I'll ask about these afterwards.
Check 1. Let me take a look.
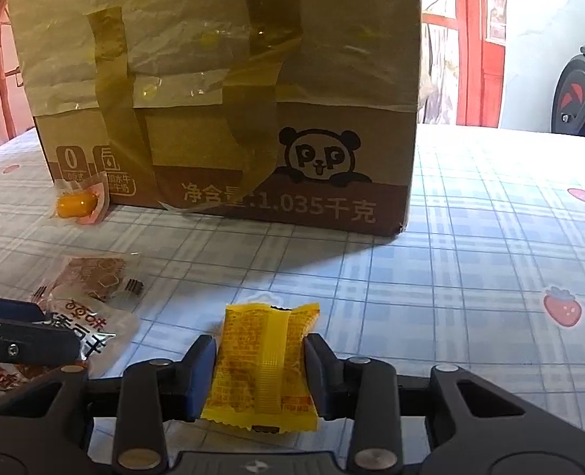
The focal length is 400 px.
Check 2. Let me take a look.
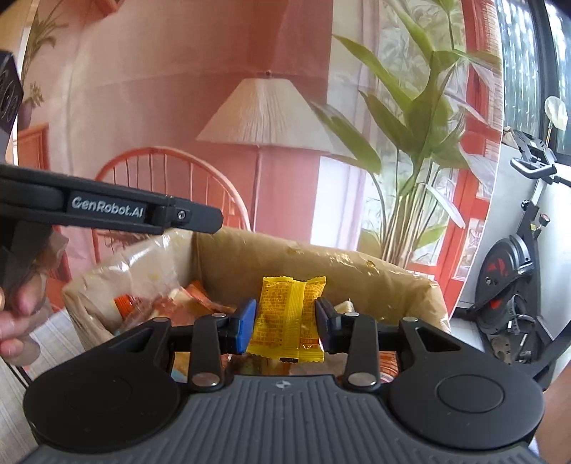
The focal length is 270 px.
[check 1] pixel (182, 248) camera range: 24.0 centimeters
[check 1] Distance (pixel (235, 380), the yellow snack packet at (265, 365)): 1.1 centimeters
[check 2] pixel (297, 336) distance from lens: 12.5 centimeters
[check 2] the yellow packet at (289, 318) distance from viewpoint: 13.0 centimeters
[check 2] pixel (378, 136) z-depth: 41.8 centimeters
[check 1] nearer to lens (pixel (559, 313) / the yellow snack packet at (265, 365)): The yellow snack packet at (265, 365)
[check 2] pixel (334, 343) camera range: 9.2 centimeters
